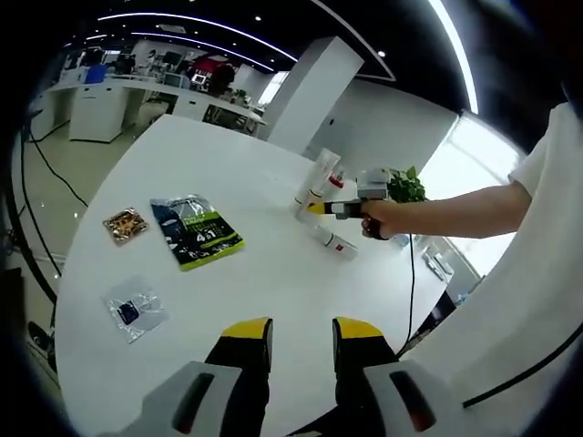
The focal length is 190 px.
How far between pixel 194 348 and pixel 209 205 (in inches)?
10.44

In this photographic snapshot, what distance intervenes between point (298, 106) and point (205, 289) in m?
2.859

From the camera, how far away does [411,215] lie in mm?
321

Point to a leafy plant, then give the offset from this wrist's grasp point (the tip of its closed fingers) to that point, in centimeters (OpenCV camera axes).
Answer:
(405,187), offset (63.7, -31.7, 88.8)

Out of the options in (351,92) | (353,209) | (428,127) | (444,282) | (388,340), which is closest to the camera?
(388,340)

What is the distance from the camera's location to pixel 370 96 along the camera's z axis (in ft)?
9.040

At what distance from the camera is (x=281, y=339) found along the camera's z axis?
0.216 meters

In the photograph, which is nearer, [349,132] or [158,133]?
[158,133]

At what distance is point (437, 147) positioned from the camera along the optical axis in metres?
1.983

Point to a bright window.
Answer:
(474, 155)

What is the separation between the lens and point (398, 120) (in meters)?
2.399

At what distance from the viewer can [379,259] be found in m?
0.577

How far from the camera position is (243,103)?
9.509ft

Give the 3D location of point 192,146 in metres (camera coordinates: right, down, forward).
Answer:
(-0.354, -0.281, 0.517)

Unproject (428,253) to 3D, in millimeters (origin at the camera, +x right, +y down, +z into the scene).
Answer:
(865, 149, 1085)

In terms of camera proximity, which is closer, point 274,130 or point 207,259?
point 207,259

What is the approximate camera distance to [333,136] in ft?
10.825

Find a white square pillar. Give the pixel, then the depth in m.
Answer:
(310, 91), 2.247 m

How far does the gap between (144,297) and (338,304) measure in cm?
30.0

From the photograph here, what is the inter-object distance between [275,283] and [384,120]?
3.308 m
